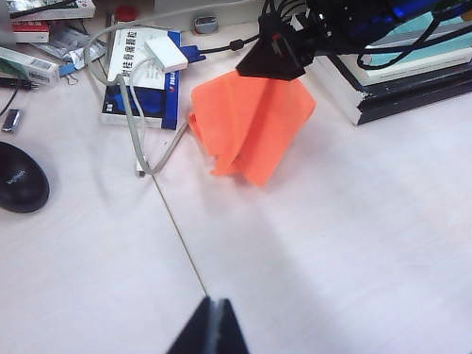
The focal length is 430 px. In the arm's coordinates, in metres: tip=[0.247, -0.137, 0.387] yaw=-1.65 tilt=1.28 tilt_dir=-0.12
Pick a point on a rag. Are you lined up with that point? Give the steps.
Rag: pixel (250, 126)
Going straight down, the gripper lands: below the picture
Offset right in the picture: about 0.041 m
Offset up in the picture: about 0.338 m
Picture right, in the arm's axes = (cos(yaw), sin(yaw)) = (cos(-1.65), sin(-1.65)) = (-0.079, -0.997)
Picture up, in the arm's axes = (-sin(yaw), cos(yaw)) = (0.997, -0.079)
Move = offset right * picture right + offset up * picture up = 0.041 * (-0.079, -0.997) + 0.338 * (0.997, -0.079) = (0.334, -0.068) m
New position = tip + move = (0.247, -0.137) + (0.334, -0.068) = (0.581, -0.205) m
Length of the move = sqrt(0.334^2 + (-0.068)^2) = 0.341 m
Lined up (within 0.02 m)? 0.341 >= 0.02, so no
